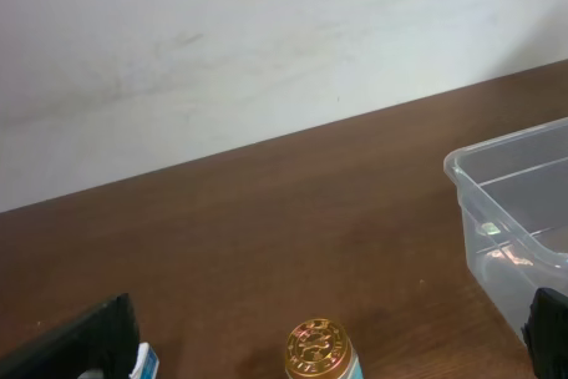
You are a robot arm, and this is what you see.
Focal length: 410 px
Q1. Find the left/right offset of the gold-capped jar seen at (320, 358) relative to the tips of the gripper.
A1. 8 millimetres to the left.

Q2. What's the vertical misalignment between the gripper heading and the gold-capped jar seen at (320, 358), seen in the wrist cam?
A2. 117 millimetres down.

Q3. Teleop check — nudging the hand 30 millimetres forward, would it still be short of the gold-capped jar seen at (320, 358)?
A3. Yes.

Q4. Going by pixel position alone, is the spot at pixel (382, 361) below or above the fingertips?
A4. Below.

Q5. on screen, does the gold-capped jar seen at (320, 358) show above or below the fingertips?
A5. Below.

